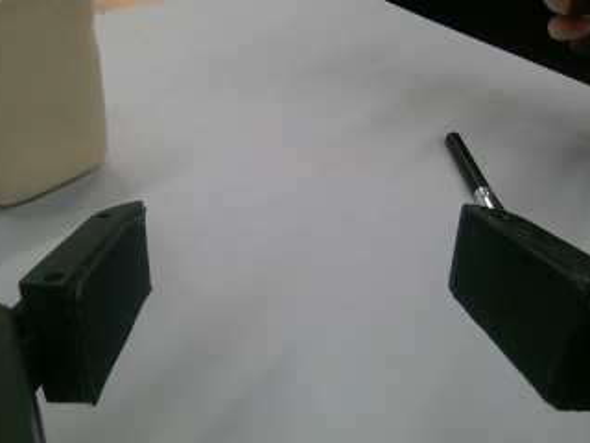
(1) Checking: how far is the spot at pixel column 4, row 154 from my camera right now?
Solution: 180mm.
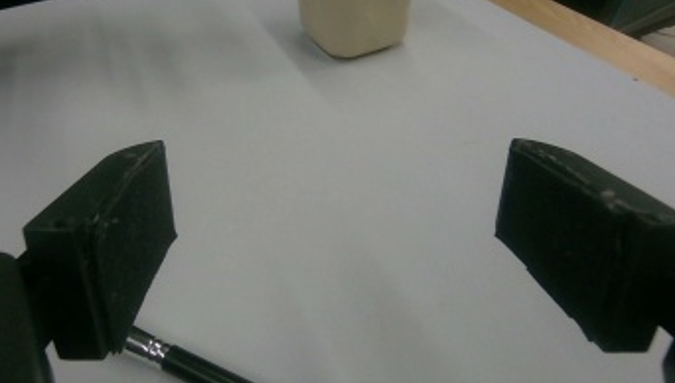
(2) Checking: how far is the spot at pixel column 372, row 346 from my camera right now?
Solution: 201mm.
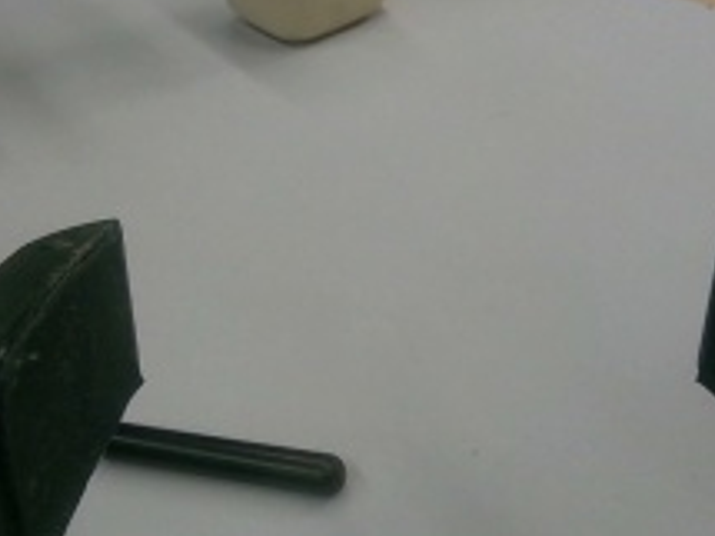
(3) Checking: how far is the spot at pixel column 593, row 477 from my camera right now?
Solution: 197mm.
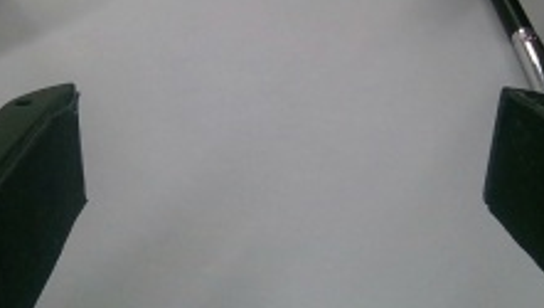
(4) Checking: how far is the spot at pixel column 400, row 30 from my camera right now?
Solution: 285mm.
